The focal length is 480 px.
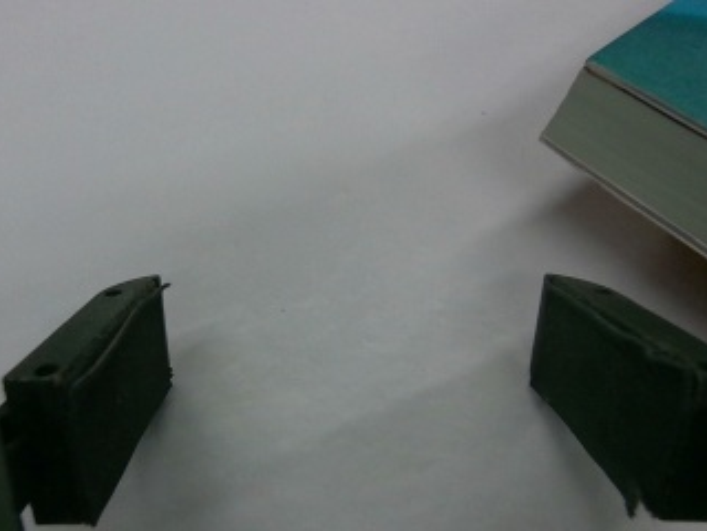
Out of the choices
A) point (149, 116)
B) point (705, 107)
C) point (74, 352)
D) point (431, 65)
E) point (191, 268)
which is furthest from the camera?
point (431, 65)

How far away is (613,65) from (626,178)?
21mm

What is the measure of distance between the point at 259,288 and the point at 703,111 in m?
0.090

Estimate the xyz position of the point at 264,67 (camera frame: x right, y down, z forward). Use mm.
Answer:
(-29, -64, 152)

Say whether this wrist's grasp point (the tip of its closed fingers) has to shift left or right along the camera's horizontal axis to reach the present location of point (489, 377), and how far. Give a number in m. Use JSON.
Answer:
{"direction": "right", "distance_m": 0.028}

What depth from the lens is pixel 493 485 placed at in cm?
9.4

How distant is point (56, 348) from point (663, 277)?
0.428 feet

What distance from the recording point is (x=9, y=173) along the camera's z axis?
12.2 centimetres

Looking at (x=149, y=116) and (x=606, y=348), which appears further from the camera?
(x=149, y=116)

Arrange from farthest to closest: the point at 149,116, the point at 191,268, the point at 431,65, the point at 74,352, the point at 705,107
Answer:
the point at 431,65 > the point at 149,116 > the point at 191,268 > the point at 705,107 > the point at 74,352

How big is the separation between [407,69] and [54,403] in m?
0.139

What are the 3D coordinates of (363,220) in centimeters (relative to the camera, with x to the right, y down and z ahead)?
(0.2, -1.2, 12.4)

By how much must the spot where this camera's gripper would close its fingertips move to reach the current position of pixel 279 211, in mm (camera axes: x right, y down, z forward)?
(-20, -21, 10)

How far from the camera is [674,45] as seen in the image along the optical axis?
3.67 inches

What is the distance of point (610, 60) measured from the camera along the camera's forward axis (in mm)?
91

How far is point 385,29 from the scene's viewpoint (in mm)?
166

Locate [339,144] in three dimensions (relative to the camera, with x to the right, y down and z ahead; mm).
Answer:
(-4, -34, 137)

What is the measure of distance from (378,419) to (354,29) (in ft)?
0.430

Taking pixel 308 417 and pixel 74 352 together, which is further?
pixel 308 417

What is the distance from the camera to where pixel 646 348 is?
6.7cm

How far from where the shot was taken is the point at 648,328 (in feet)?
0.234

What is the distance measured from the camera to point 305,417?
0.320 feet

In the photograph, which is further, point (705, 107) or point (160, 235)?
point (160, 235)

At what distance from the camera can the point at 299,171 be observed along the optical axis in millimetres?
131

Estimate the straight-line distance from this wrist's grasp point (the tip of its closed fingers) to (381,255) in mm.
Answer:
12

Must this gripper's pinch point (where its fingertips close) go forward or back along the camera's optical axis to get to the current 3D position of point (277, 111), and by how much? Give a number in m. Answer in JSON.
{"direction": "forward", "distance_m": 0.029}
